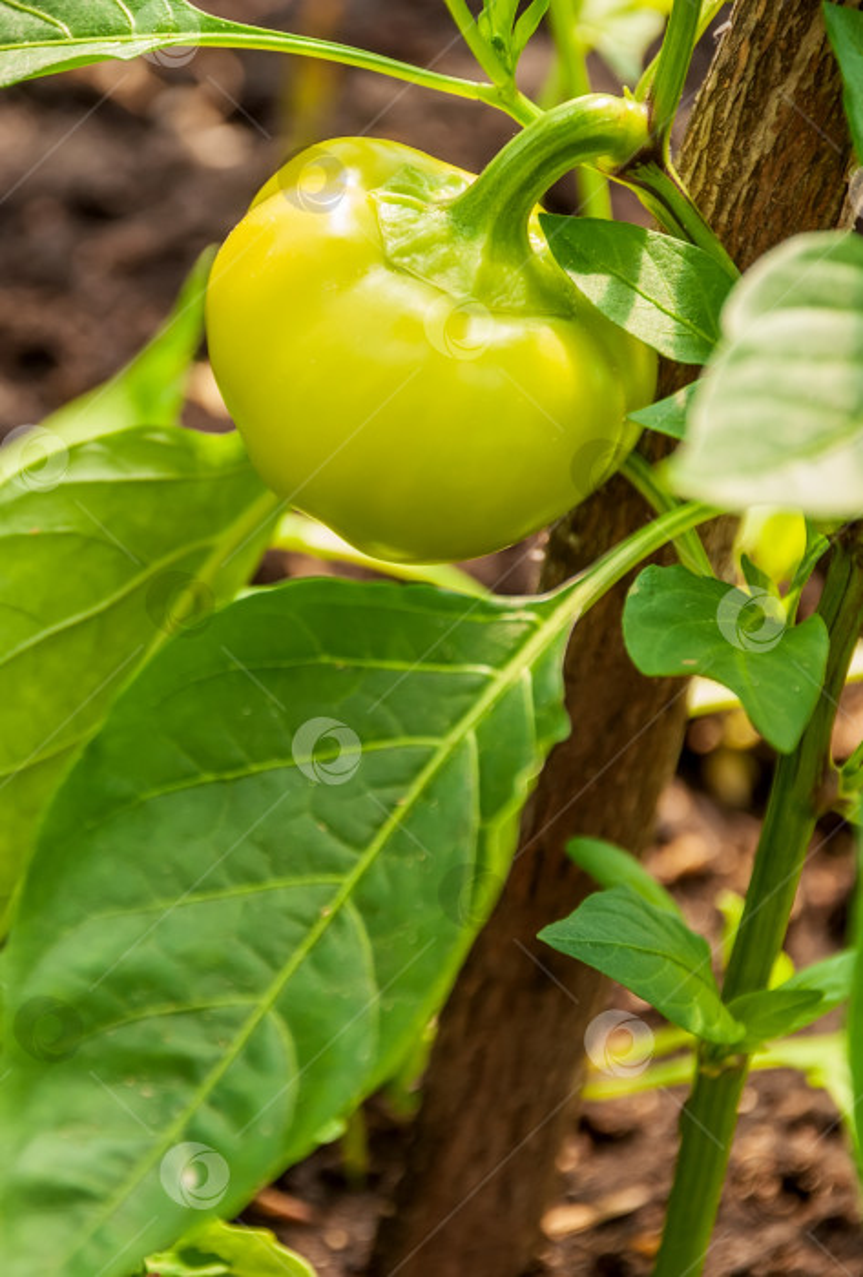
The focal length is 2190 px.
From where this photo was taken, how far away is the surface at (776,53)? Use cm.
36.3
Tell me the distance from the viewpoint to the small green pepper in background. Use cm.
33.0
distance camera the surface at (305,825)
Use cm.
35.1
